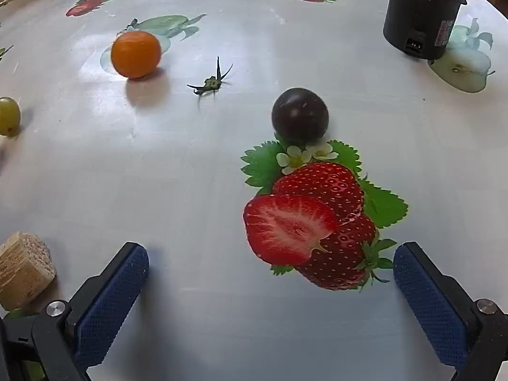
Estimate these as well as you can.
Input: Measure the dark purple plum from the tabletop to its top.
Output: Roughly 22 mm.
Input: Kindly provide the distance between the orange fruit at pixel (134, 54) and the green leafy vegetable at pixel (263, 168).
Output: Roughly 109 mm.
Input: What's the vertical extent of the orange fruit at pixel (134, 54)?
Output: Roughly 29 mm.
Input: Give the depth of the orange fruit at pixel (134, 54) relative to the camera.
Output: Roughly 160 mm.
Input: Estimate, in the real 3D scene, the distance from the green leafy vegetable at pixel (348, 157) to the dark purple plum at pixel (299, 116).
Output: Roughly 32 mm.
